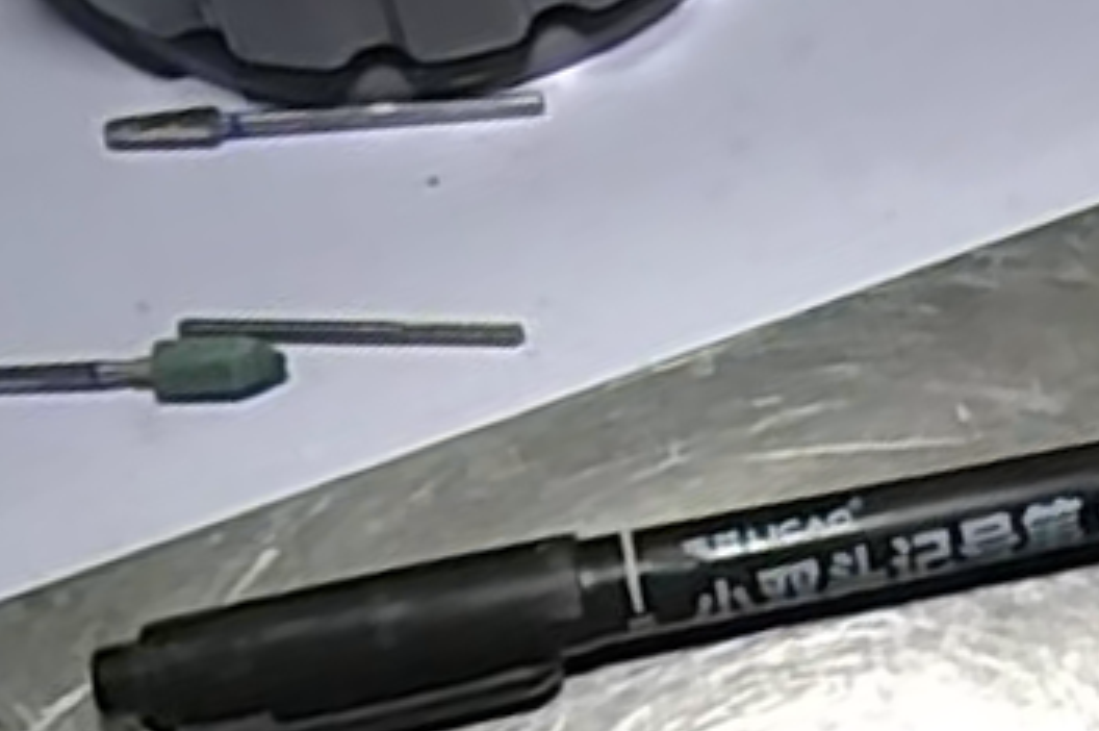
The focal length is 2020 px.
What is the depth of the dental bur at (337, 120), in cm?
23.3
